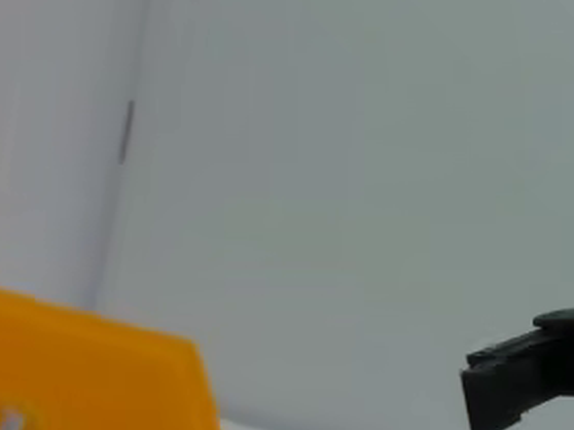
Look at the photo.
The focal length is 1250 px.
the spot at column 97, row 330 z-depth - 55.6 centimeters
distance from camera to the spot at column 465, row 44 - 81.5 centimeters
depth reading for the spot at column 379, row 344 - 84.6 centimeters
distance camera to the spot at column 554, row 136 - 80.8 centimeters
the spot at column 531, row 282 distance from lens - 82.0 centimeters
sensor-to-spot at column 486, row 99 distance - 81.5 centimeters
